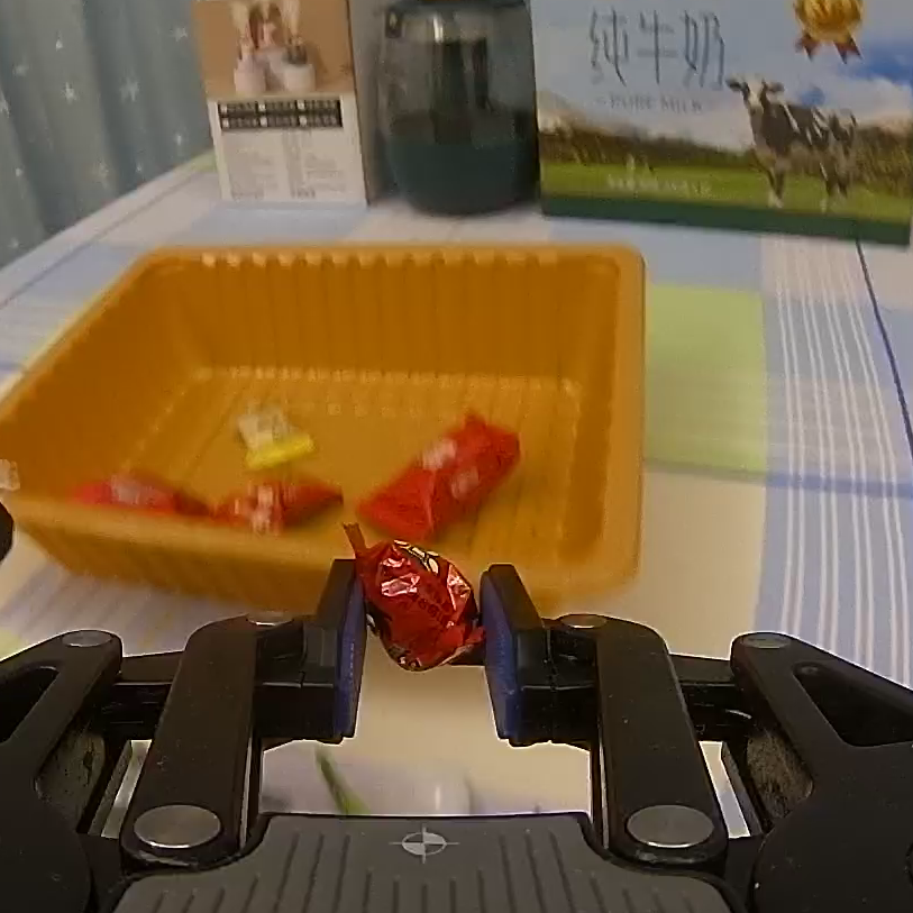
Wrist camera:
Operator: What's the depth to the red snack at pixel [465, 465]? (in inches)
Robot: Roughly 13.2 inches.
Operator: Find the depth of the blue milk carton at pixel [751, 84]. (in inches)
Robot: Roughly 19.7 inches.
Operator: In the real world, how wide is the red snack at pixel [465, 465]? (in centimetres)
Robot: Roughly 2.9 centimetres.
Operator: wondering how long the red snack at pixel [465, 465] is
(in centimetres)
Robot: Roughly 6.4 centimetres.
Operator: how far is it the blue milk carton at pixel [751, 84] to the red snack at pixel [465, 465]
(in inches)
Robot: Roughly 13.6 inches.
